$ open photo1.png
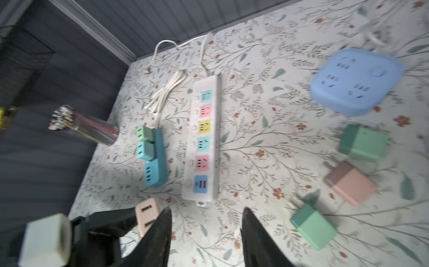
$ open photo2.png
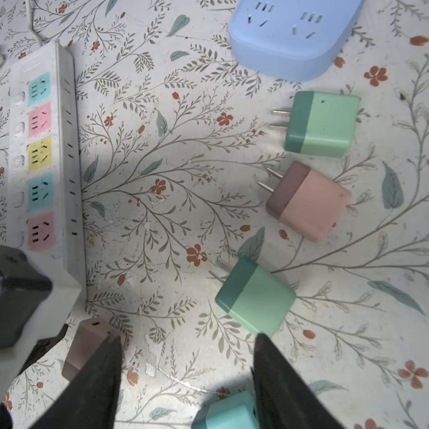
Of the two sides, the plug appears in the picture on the right.
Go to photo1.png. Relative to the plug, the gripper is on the left.
